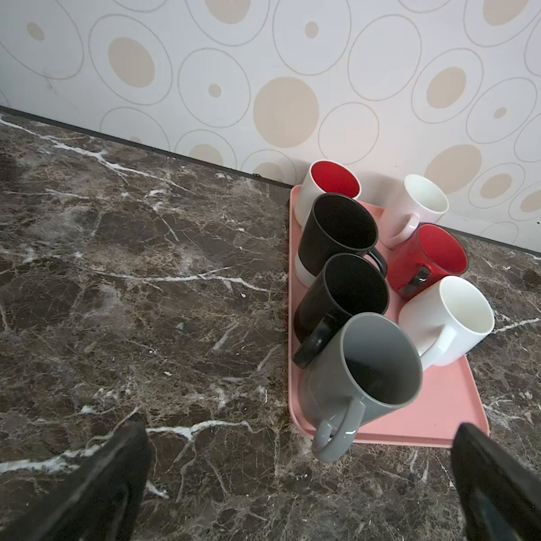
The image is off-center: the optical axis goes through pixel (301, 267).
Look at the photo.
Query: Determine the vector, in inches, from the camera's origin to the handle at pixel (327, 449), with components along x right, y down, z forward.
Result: (0.9, 5.1, 9.3)
